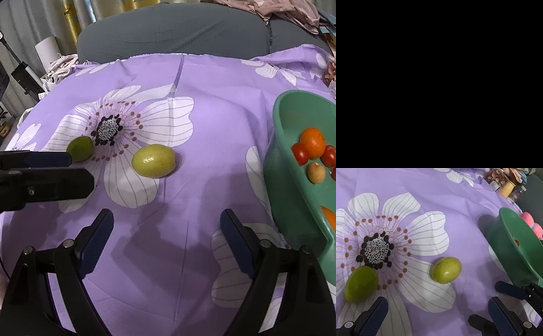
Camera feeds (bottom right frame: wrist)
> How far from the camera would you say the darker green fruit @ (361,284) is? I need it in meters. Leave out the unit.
0.110
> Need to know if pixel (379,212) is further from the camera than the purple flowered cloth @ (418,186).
no
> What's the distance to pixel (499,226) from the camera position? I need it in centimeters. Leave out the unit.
22.6
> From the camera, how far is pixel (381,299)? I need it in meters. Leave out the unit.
0.095
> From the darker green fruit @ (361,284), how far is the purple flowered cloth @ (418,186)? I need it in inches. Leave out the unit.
10.1
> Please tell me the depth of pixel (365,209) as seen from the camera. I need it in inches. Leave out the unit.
6.2
